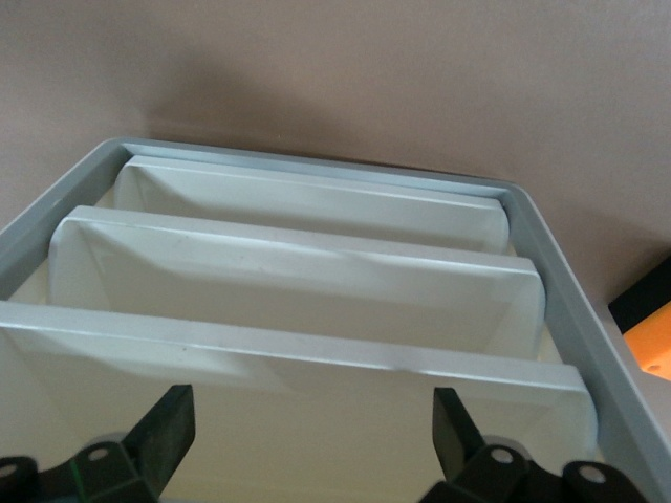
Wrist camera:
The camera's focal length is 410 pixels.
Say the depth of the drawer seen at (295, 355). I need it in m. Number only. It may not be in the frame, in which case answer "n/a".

0.158

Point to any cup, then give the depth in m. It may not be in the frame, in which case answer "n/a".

n/a

